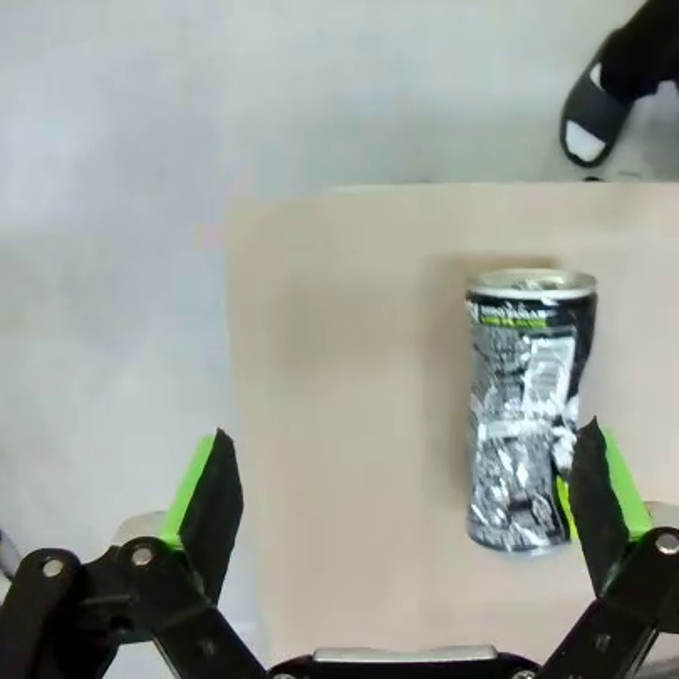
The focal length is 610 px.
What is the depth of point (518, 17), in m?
1.051
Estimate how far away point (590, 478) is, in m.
0.122
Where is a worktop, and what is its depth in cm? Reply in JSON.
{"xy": [329, 378], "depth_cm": 26.3}
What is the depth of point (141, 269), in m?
1.152
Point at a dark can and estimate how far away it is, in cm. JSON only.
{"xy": [530, 408], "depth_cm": 21.8}
